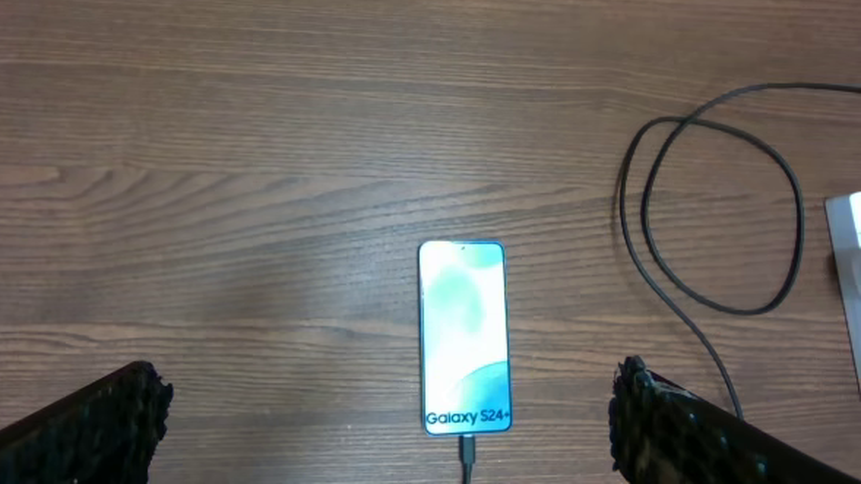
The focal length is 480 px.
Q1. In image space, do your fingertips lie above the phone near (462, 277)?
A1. No.

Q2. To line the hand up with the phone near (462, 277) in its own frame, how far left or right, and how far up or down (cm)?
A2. Right by 5.8 centimeters, then down by 14.9 centimeters.

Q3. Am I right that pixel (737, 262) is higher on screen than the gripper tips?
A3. Yes.

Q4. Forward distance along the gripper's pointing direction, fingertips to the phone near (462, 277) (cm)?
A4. 27.4 centimeters.

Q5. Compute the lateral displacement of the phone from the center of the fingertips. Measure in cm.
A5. Right by 5.8 centimeters.

